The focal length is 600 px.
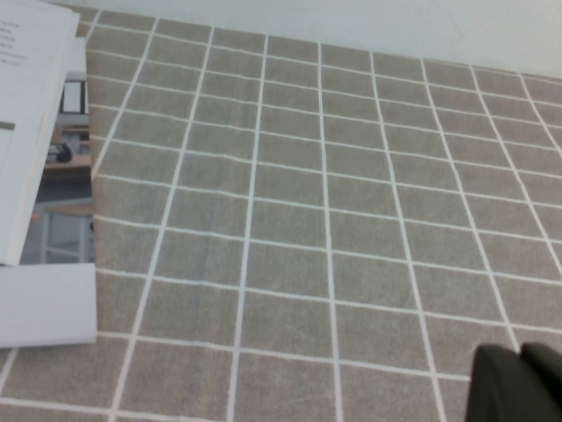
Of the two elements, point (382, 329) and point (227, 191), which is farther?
point (227, 191)

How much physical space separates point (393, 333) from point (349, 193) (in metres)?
0.117

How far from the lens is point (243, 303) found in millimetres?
315

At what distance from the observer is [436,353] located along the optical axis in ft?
1.034

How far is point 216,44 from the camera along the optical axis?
0.539 metres

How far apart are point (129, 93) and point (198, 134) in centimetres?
6.9

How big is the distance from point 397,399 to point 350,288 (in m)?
0.070

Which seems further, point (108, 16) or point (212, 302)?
point (108, 16)

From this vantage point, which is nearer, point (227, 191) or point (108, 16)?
point (227, 191)

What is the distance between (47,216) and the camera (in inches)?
12.72

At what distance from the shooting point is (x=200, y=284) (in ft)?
1.049

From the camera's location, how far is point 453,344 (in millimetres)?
322

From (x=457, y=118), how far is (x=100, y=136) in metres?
0.294

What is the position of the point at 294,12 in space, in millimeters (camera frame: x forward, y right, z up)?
(557, 12, 180)

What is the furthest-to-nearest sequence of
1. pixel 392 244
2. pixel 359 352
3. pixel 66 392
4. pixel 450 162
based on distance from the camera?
pixel 450 162 > pixel 392 244 > pixel 359 352 > pixel 66 392

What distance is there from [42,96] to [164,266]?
0.162m

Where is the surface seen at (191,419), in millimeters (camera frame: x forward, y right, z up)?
(261, -39, -90)

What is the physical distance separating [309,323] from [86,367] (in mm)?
112

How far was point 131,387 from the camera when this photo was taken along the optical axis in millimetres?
266

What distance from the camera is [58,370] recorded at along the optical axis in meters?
0.266

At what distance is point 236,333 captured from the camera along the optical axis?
0.984 ft

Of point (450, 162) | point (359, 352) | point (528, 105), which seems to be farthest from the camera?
point (528, 105)

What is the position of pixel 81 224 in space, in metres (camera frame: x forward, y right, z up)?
(0.327, -0.108, -0.008)
